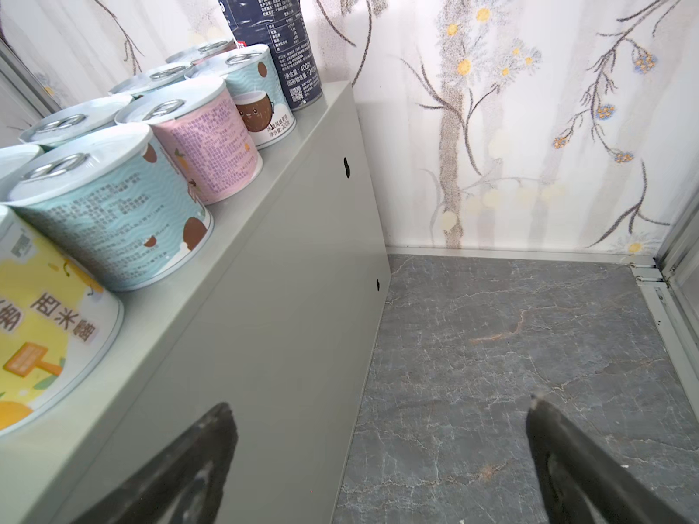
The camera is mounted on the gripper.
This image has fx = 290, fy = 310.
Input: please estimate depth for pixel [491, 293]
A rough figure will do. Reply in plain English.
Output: It's roughly 518 mm from the lens.
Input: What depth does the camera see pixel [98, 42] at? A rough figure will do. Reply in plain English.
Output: I'd estimate 559 mm.
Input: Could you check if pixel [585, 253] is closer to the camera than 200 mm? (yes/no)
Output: no
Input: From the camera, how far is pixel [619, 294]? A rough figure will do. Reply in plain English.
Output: Approximately 453 mm.
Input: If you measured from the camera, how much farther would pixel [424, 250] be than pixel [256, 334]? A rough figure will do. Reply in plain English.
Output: It's 409 mm farther away.
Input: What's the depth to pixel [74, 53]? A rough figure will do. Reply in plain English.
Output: Estimated at 588 mm.
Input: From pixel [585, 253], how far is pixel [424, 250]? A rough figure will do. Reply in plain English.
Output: Close to 311 mm.
